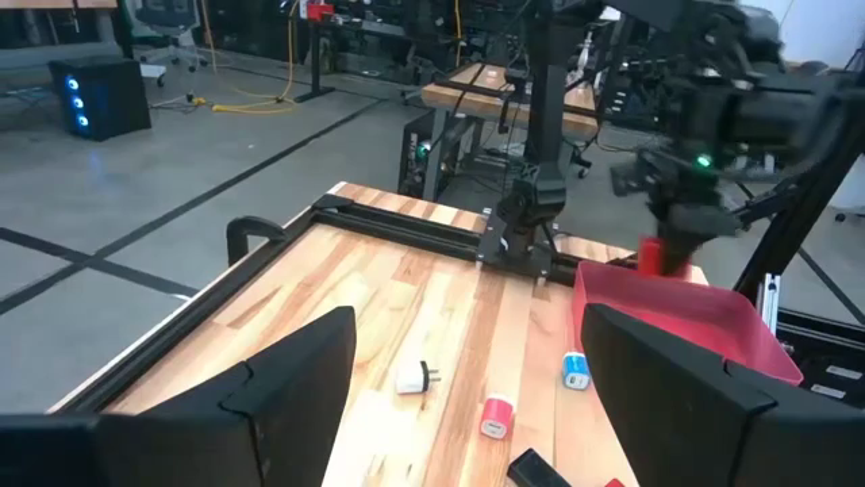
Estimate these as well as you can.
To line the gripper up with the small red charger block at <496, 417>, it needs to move 2.1 in right.
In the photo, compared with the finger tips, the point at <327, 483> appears lower.
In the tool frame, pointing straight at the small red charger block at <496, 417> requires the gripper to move down.
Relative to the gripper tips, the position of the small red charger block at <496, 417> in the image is lower.
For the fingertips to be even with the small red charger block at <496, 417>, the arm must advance 10.8 in.
